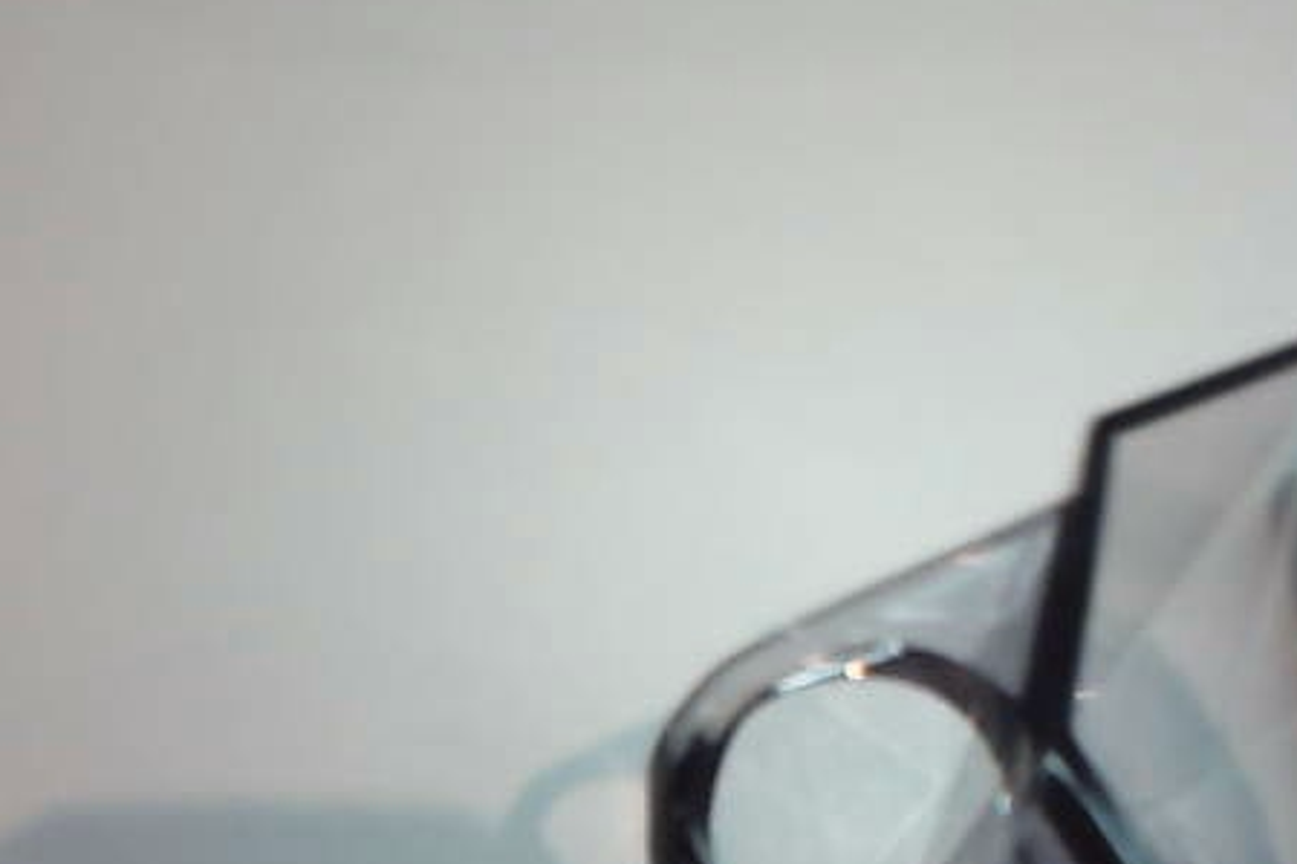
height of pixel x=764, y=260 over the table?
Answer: It's 0 millimetres up.
